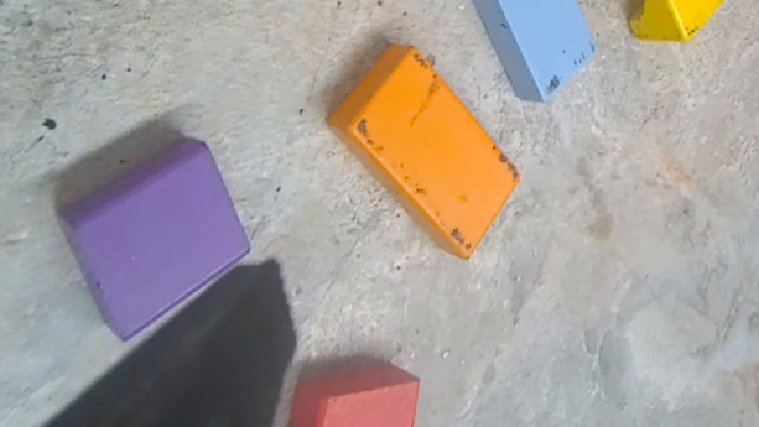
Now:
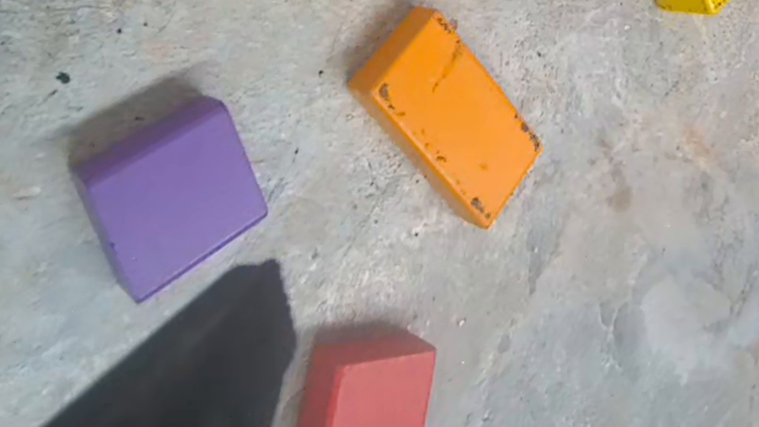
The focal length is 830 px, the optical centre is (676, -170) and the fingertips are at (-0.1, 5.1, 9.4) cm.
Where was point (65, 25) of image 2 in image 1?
[50, 73]
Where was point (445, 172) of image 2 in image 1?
[424, 205]
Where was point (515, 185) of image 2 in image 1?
[495, 215]
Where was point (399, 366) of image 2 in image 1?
[384, 398]
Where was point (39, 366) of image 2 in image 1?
[27, 408]
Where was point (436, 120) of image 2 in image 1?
[414, 153]
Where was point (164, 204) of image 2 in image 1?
[148, 244]
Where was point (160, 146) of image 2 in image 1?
[144, 188]
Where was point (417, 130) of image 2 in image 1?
[396, 164]
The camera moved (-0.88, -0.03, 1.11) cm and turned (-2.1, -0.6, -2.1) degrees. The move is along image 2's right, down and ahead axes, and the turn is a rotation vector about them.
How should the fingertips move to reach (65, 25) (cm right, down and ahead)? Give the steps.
Match in image 1: (50, 73)
Lens distortion: small
Without the rotation = (50, 73) rotated by (2.1, 0.6, 2.1) degrees = (62, 16)
Disparity in y = 16 − 25 = -9 px, too small to triangulate
Estimated depth ≈ 18.6 cm
Right of the camera ≈ -13.7 cm
Down from the camera ≈ 4.0 cm
Offset = (right, down, depth) − fingertips = (-13.7, 4.0, 18.6) − (-0.1, 5.1, 9.4) = (-13.6, -1.1, 9.2) cm
If I closed now, would that point be between the fingertips? no
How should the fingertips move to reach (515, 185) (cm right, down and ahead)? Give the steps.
Match in image 1: (495, 215)
Lens distortion: small
Without the rotation = (495, 215) rotated by (2.1, 0.6, 2.1) degrees = (494, 171)
Disparity in x = 494 − 515 = -21 px
Pixels from centre = 494 − 676 = -182 px
Depth = (focal length × move right − pixels from centre × move ahead) / disparity = (830 × (-0.88) − (-182) × 1.11) / (-21) = (-730.4 − (-202.02)) / (-21) = -528.38 / (-21) = 25.2 cm
Right of the camera ≈ -4.8 cm
Down from the camera ≈ 10.0 cm
Offset = (right, down, depth) − fingertips = (-4.8, 10.0, 25.2) − (-0.1, 5.1, 9.4) = (-4.7, 4.9, 15.8) cm
If I closed now, would that point be between the fingertips? no
